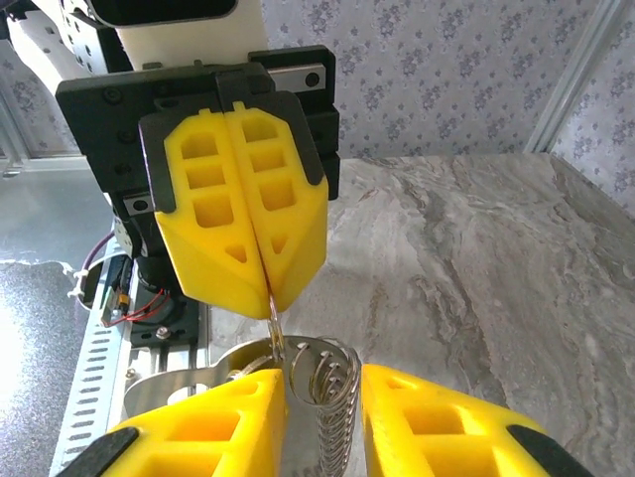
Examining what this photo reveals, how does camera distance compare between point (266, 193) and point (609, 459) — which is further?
point (609, 459)

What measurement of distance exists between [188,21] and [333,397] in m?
0.14

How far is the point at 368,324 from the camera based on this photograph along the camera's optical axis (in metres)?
0.46

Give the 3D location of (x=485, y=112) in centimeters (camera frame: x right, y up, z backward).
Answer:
(34.5, 26.1, -79.7)

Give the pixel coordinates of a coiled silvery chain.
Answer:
(332, 407)

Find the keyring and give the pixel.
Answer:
(273, 323)

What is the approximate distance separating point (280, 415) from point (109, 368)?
380 mm

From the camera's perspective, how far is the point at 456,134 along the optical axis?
0.82 metres

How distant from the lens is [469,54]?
0.70m

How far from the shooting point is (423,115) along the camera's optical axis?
0.77 m

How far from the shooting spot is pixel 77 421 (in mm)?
353

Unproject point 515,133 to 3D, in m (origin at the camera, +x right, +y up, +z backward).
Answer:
(0.435, 0.233, -0.851)

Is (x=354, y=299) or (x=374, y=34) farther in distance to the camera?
(x=374, y=34)

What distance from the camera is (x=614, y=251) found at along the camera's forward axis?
60.1cm

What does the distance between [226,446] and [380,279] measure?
18.30 inches

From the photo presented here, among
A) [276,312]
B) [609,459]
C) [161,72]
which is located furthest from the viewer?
[609,459]

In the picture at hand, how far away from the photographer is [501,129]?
836mm

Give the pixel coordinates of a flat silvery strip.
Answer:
(179,383)

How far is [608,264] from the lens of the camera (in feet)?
1.89

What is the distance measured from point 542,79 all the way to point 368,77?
37.1cm
